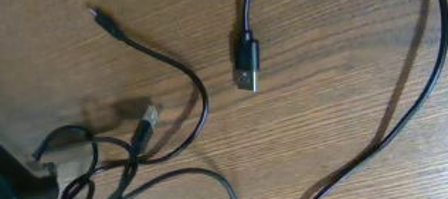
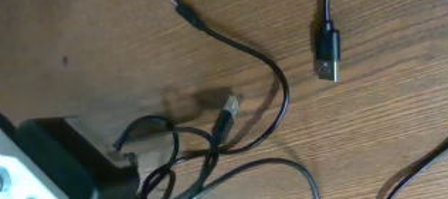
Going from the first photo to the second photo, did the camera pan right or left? Left.
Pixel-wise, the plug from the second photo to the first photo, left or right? Left.
